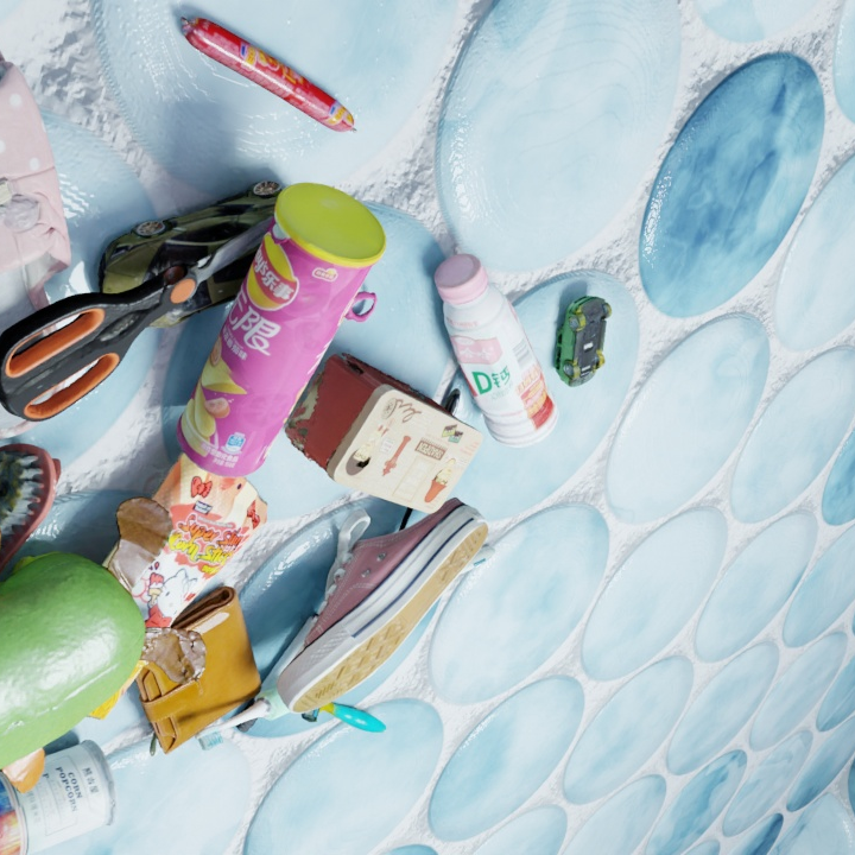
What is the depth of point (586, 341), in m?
0.998
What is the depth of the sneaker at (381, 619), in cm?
96.6
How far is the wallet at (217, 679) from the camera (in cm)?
92.3
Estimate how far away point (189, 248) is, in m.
0.700
